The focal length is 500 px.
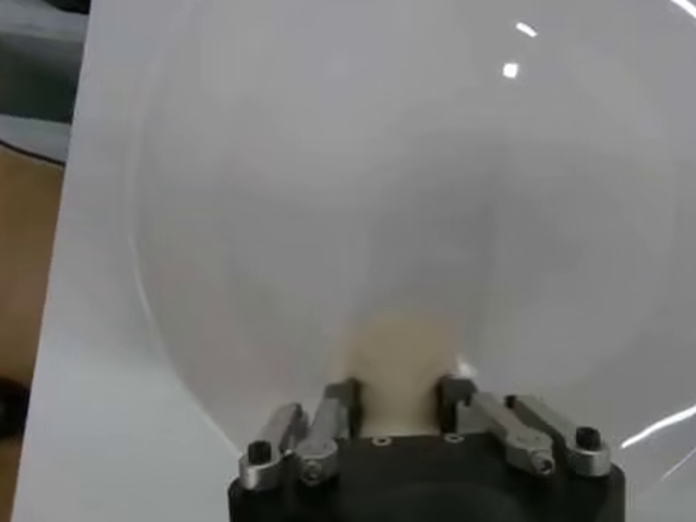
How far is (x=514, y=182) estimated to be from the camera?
0.248m

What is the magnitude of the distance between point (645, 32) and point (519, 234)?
119 mm

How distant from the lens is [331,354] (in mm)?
245

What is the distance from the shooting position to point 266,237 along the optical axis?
9.71 inches

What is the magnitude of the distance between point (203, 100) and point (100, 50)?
2.52 inches

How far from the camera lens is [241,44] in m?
0.241

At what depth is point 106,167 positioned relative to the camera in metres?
0.253

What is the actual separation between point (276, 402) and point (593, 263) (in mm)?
172

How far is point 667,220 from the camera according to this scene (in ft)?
0.801

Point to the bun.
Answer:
[398, 345]

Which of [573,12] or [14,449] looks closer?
[573,12]

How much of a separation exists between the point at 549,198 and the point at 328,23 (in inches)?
5.46

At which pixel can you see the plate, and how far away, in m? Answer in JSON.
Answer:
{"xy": [493, 170], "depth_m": 0.249}

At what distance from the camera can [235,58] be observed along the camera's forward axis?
0.241 metres

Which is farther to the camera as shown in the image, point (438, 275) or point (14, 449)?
point (14, 449)

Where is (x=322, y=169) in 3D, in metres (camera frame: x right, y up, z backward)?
(-0.012, 0.045, -0.247)

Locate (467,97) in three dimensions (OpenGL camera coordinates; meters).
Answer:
(0.060, 0.082, -0.250)

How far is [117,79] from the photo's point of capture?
25.5 cm
